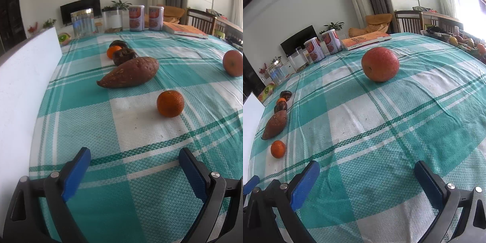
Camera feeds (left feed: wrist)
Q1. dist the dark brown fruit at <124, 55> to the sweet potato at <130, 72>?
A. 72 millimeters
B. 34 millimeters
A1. A.

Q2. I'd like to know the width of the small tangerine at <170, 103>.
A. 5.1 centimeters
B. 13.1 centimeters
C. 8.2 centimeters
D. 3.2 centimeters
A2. D.

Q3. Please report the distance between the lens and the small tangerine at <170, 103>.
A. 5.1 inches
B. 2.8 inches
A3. A.

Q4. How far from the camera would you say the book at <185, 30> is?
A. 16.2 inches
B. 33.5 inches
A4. A.

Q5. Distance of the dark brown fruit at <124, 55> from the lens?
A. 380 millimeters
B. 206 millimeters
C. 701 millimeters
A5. B.

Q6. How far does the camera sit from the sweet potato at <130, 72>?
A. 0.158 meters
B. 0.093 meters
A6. A.

